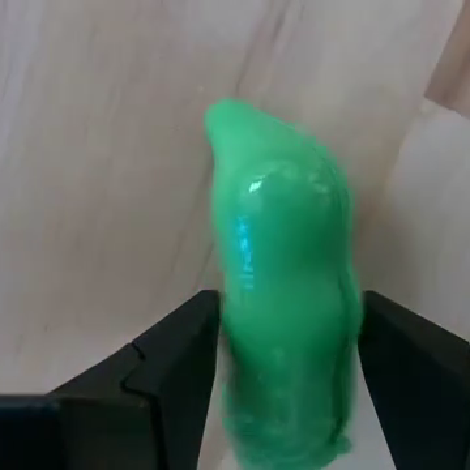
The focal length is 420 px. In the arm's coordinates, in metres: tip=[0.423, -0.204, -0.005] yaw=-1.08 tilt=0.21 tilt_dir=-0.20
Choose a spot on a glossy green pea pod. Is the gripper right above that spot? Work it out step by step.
Glossy green pea pod: pixel (293, 313)
Where the gripper would land: (295, 312)
Gap right in the image ≈ -0.006 m
Gap up in the image ≈ 0.009 m
Image right, in the arm's axes = (cos(yaw), sin(yaw)) = (cos(-1.08), sin(-1.08)) = (0.471, -0.882)
Image up, in the arm's axes = (-sin(yaw), cos(yaw)) = (0.882, 0.471)
Move = gap right × image right + gap up × image up = -0.006 × (0.471, -0.882) + 0.009 × (0.882, 0.471) = (0.005, 0.010) m
Target = tip + move = (0.423, -0.204) + (0.005, 0.010) = (0.428, -0.194) m
Length of the move = √(0.005² + 0.010²) = 0.011 m
Lined up (within 0.02 m)? 0.011 < 0.02, so yes
